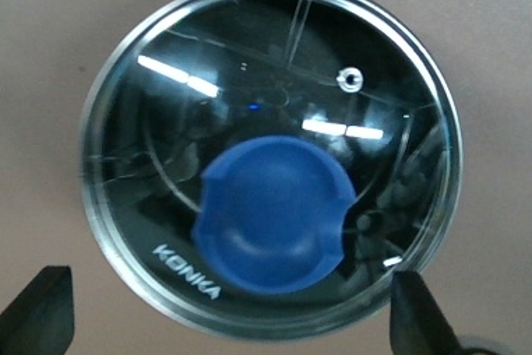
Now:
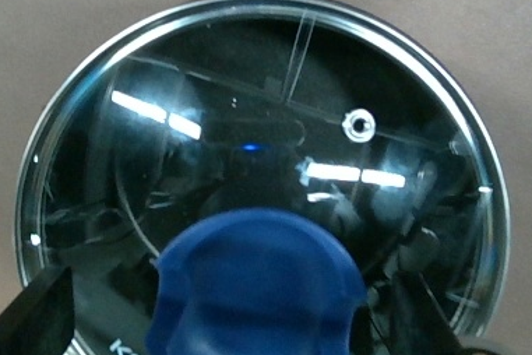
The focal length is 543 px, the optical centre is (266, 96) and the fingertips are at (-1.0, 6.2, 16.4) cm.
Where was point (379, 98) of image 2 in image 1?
[363, 61]
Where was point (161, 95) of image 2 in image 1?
[183, 60]
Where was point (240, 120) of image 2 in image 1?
[249, 81]
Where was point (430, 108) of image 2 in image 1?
[405, 69]
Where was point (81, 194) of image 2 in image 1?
[117, 141]
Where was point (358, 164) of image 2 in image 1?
[345, 117]
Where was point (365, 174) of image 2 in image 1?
[349, 127]
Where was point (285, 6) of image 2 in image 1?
out of view
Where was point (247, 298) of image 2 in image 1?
[267, 202]
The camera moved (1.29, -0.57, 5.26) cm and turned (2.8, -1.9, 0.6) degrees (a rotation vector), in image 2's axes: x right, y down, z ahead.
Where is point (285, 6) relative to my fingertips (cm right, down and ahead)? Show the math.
In image 1: out of view, so can't triangulate
Depth by eye ≈ 17.6 cm
Right of the camera = (x − centre x) × depth ÷ focal length = (285 − 266) × 17.6 ÷ 543 = 0.6 cm
Down from the camera = (y − centre y) × depth ÷ focal length = (6 − 96) × 17.6 ÷ 543 = -2.9 cm
Offset = (right, down, depth) − fingertips = (0.6, -2.9, 17.6) − (-1.0, 6.2, 16.4) = (1.6, -9.1, 1.2) cm
Between the fingers? no
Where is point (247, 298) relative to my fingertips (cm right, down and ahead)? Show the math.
In image 1: (267, 202)
Lens distortion: small
With the camera's turn undone = (267, 202) rotated by (-2.8, 1.9, -0.6) degrees = (286, 230)
Disparity in y = 230 − 298 = -68 px
Pixels from centre = 230 − 96 = 134 px
Depth = (focal length × move down − pixels from centre × move ahead) ÷ disparity = (543 × (-0.57) − 134 × 5.26) ÷ (-68) = (-309.51 − 704.84) ÷ (-68) = -1014.35 ÷ (-68) = 14.9 cm
Right of the camera = (x − centre x) × depth ÷ focal length = (247 − 266) × 14.9 ÷ 543 = -0.5 cm
Down from the camera = (y − centre y) × depth ÷ focal length = (298 − 96) × 14.9 ÷ 543 = 5.5 cm
Offset = (right, down, depth) − fingertips = (-0.5, 5.5, 14.9) − (-1.0, 6.2, 16.4) = (0.5, -0.7, -1.5) cm
Between the fingers? yes
